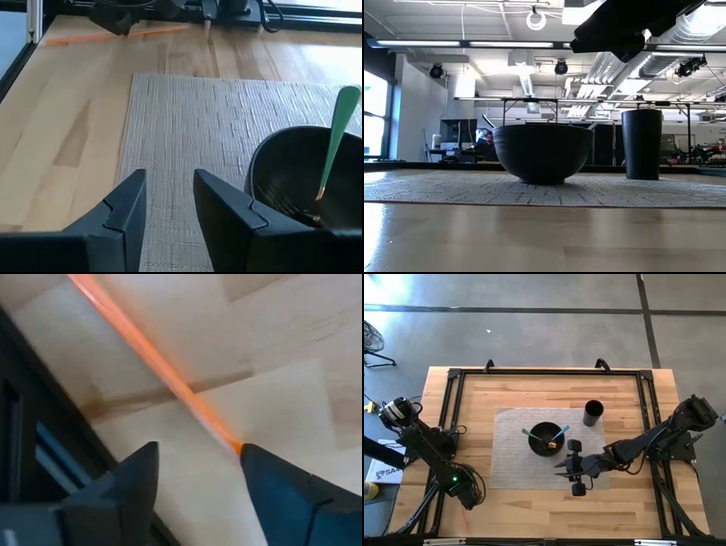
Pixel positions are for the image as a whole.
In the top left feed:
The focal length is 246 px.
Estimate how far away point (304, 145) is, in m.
0.23
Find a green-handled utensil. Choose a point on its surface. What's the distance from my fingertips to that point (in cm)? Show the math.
Where the fingertips would meet: pixel (173, 179), depth ≈ 10.9 cm
Green-handled utensil: pixel (334, 140), depth ≈ 22.2 cm
Forward = object depth - fingertip depth = 22.2 - 10.9 = 11.3 cm
Right of the fingertips ≈ 15.8 cm
Down from the fingertips ≈ -1.6 cm
Straight-line distance = √(forward² + right² + down²) = √(11.3² + 15.8² + (-1.6)²) = 19.5 cm
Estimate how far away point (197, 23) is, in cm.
49.8
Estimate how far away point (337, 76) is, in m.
0.40
